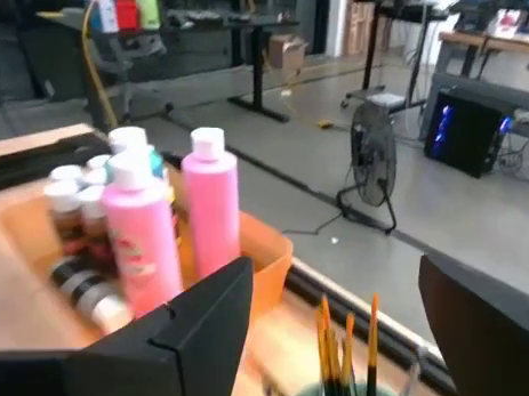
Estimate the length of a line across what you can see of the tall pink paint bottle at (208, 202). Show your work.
True size ≈ 4.7 cm
Endpoints: (188, 203), (238, 201)
Apparent size = sqrt((238 - 188)^2 + (203 - 201)^2) = 50 px
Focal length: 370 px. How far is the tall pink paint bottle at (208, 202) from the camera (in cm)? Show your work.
Depth = focal length * true size / apparent size = 370 * 4.7 / 50 = 34.8 cm
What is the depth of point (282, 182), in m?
2.269
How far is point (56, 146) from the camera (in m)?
0.605
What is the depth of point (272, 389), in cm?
30.5
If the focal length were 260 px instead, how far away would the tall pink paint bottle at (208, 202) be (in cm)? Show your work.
Depth = focal length * true size / apparent size = 260 * 4.7 / 50 = 24.4 cm
